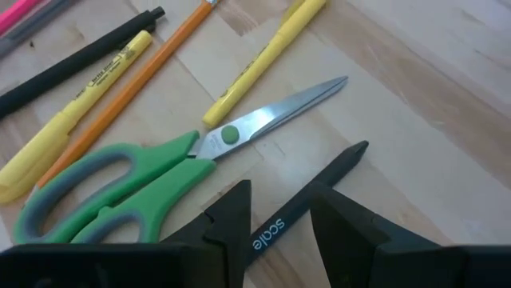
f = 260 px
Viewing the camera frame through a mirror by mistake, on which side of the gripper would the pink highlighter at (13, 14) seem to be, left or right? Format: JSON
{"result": "right"}
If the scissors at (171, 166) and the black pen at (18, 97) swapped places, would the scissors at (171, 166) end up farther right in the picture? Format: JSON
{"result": "no"}
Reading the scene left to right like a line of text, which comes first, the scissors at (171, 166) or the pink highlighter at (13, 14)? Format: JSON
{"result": "the pink highlighter"}
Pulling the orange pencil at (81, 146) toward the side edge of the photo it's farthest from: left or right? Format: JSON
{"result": "right"}
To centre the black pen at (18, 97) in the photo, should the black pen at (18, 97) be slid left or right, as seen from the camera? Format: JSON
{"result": "right"}
